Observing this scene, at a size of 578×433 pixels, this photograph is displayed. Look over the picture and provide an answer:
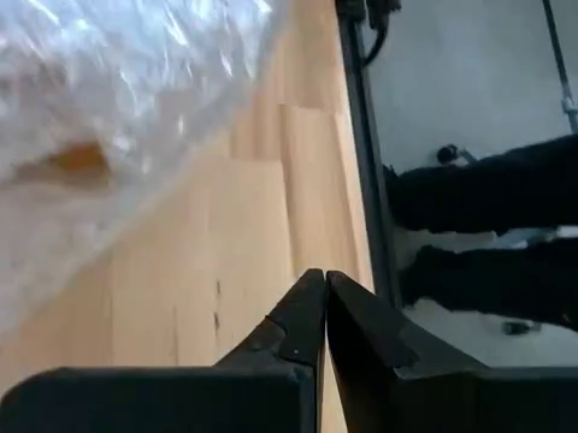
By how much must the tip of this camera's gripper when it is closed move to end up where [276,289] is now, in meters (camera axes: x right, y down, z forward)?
(-0.018, 0.018, 0.095)

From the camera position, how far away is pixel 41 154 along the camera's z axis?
6.45 inches

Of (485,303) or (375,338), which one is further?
(485,303)

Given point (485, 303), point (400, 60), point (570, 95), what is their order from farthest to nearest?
point (570, 95) → point (400, 60) → point (485, 303)

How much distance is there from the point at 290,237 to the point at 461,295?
0.93m

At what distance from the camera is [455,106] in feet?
4.89

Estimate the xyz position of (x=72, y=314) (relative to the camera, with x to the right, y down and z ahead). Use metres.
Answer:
(-0.089, 0.040, 0.160)

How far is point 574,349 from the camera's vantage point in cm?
145.5

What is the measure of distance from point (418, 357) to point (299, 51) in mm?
226

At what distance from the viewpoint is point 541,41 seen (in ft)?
6.34

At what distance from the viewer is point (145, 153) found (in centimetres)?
18.3

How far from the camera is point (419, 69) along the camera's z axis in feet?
4.73

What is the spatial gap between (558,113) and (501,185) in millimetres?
1338

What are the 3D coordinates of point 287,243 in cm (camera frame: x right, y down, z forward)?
(-0.1, 1.5, 21.3)

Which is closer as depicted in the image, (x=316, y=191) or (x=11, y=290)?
(x=11, y=290)

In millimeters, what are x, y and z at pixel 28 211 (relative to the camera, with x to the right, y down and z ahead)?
(-107, -2, 160)

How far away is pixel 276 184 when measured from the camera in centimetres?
21.8

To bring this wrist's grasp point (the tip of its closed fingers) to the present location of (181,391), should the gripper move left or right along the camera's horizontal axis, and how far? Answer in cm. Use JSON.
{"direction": "left", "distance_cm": 2.1}

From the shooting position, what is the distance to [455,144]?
1.42 meters

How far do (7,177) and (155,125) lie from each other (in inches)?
2.53

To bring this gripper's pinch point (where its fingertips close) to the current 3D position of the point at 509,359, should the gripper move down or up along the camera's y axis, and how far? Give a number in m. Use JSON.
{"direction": "down", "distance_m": 0.457}

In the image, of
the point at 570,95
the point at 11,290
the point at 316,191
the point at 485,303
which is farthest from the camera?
the point at 570,95

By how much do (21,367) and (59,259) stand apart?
43 mm

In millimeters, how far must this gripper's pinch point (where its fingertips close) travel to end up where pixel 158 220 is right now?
106

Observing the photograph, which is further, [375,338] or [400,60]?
[400,60]

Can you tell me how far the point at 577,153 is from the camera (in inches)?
28.42

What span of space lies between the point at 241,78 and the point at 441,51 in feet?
5.13
